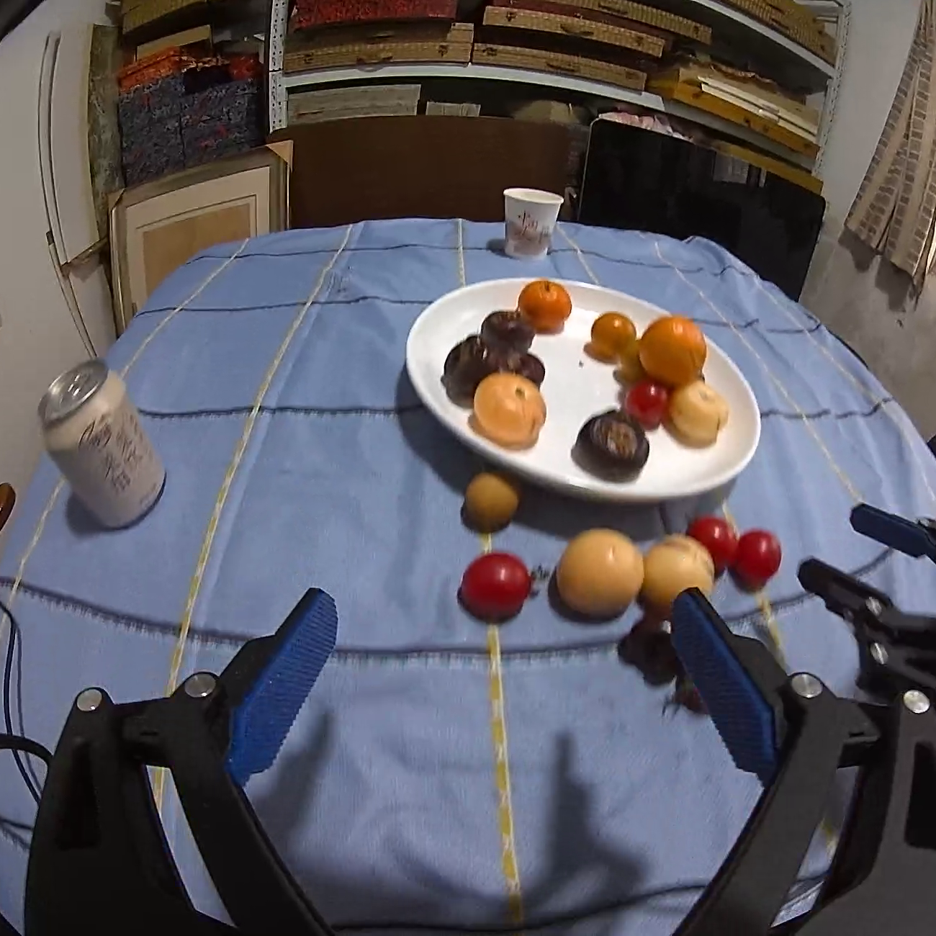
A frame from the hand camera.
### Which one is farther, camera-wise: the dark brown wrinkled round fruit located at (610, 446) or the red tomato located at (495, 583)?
Probably the dark brown wrinkled round fruit.

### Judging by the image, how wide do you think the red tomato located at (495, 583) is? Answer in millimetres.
Best guess: 30 mm.

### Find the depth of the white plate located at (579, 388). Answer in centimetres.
It's 31.5 cm away.

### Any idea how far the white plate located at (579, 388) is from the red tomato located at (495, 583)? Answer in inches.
Somewhere around 7.0 in.

